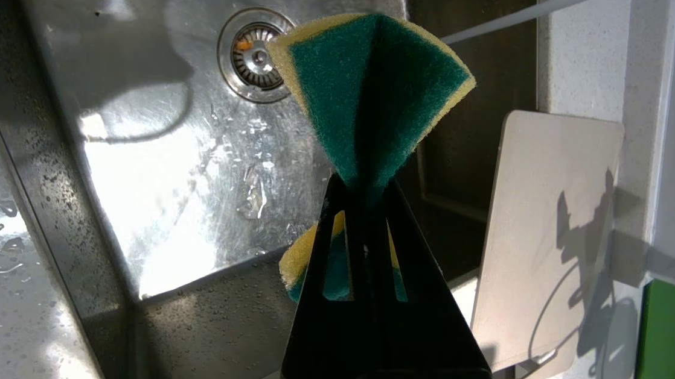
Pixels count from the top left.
Ranking the spot at pixel (591, 23) and the spot at pixel (668, 288) by depth, the farther comes out as the spot at pixel (668, 288).
Between the spot at pixel (62, 151) and the spot at pixel (600, 59), the greater distance from the camera belongs to the spot at pixel (600, 59).
The distance between the lens and the spot at pixel (252, 173) is 52.1 cm.
The camera is separated from the spot at pixel (548, 337) by 55.1 cm.
The real-world distance between the spot at pixel (591, 23) and the spot at pixel (62, 151) is approximately 59.2 cm.
In camera coordinates, the spot at pixel (558, 94) has a depth of 46.4 cm.
The vector from the spot at pixel (600, 59) to the spot at pixel (252, 173) has a length of 45.8 cm.
